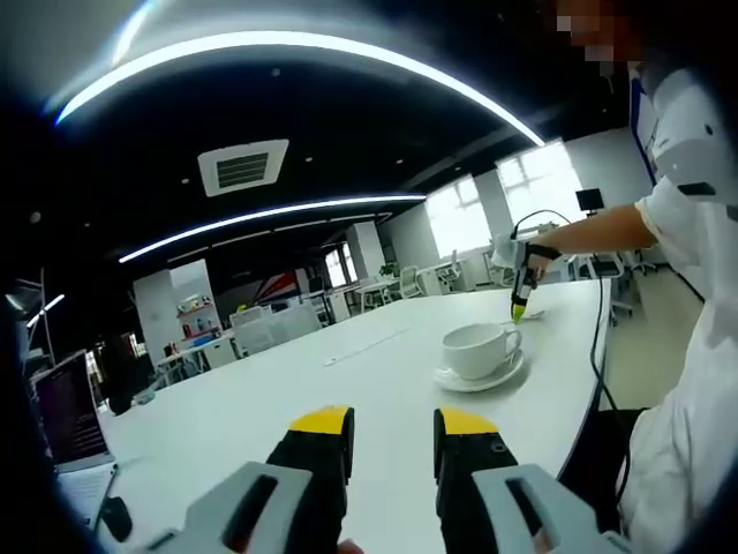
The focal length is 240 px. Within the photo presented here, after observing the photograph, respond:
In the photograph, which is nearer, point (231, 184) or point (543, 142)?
point (231, 184)

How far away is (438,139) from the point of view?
3136mm

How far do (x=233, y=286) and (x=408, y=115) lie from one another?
476.7 centimetres

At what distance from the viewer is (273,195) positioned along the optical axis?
3432 millimetres

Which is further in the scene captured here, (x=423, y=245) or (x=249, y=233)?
(x=423, y=245)

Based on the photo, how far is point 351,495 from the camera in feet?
0.580

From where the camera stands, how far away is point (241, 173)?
6.954ft

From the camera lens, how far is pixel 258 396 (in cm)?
48.3

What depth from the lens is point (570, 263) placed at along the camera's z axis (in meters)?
1.559

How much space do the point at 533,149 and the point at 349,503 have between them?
5177 millimetres

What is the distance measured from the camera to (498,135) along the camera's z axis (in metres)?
3.008

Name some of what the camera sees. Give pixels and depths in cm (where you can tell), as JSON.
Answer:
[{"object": "white cup", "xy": [480, 347], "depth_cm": 30.9}, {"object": "laptop", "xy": [72, 417]}]

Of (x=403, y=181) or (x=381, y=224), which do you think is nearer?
(x=403, y=181)

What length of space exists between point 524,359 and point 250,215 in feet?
13.729

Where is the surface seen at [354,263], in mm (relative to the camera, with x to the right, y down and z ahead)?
(-700, -753, 5564)

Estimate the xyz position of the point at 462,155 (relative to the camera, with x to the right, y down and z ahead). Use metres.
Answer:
(1.392, -2.519, 3.666)

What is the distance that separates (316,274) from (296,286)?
1.774 ft

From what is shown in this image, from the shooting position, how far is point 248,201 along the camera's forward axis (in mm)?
3228
